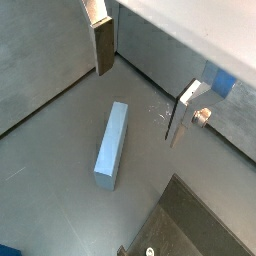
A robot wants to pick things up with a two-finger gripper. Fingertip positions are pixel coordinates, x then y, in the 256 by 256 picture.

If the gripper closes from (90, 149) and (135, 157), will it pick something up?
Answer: Yes

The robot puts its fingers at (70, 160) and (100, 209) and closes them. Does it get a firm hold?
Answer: No

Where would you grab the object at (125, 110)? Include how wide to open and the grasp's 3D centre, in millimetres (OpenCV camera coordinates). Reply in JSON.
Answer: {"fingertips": [[100, 144], [127, 152]], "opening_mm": 47, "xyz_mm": [-18, 24, 259]}

